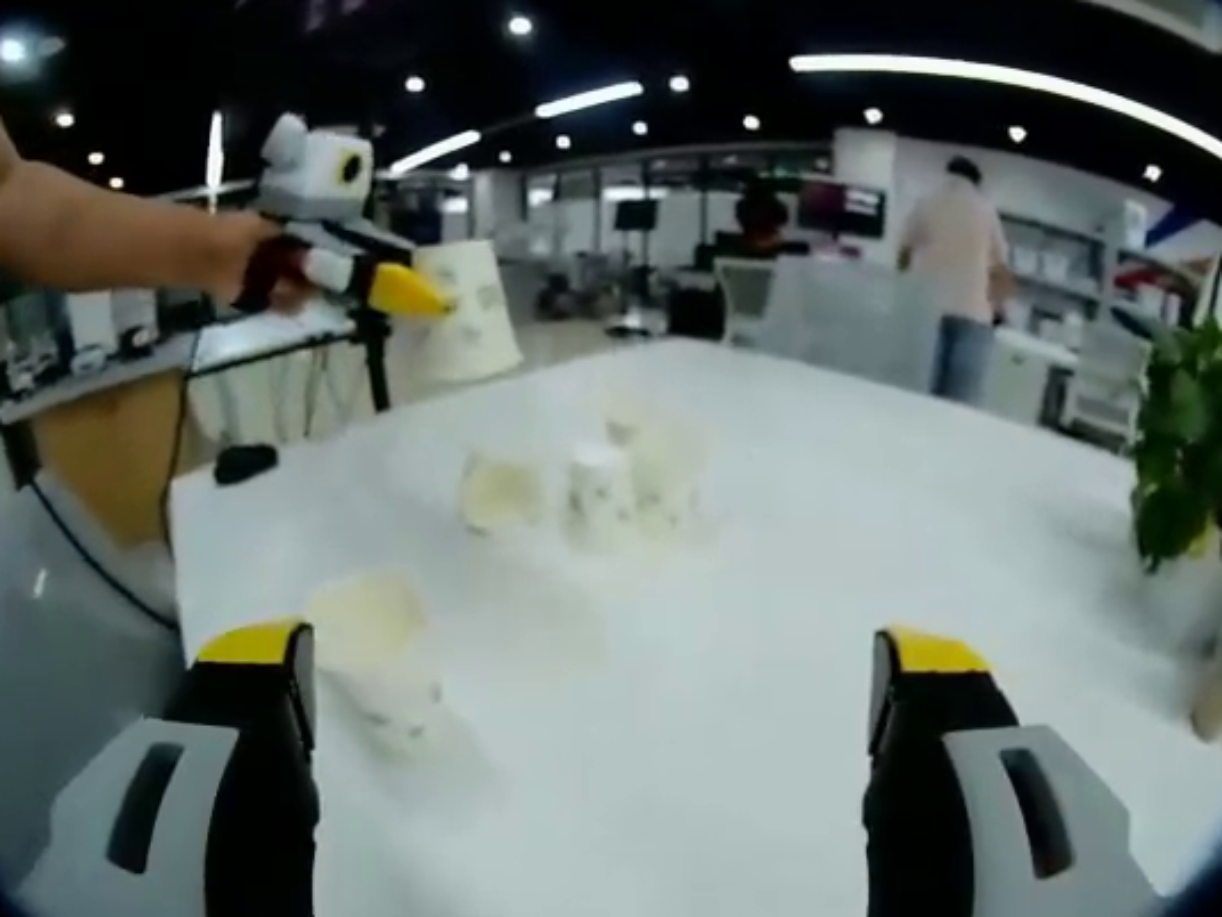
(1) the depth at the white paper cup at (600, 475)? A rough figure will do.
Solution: 0.38 m or so.
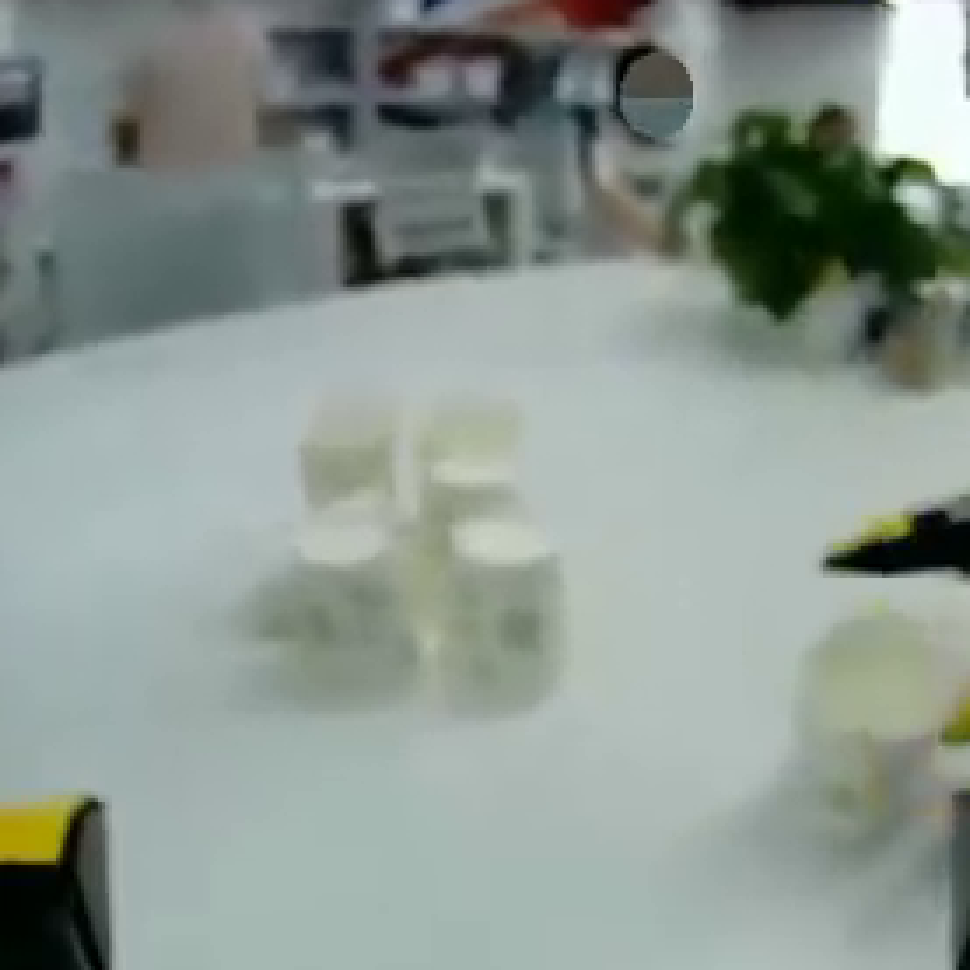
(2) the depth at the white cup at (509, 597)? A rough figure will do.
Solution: 0.34 m or so.
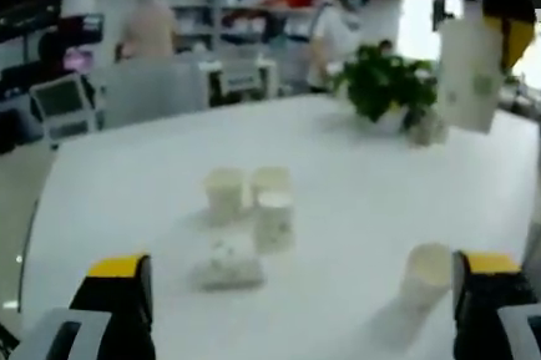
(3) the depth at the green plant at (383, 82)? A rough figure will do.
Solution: 0.75 m or so.
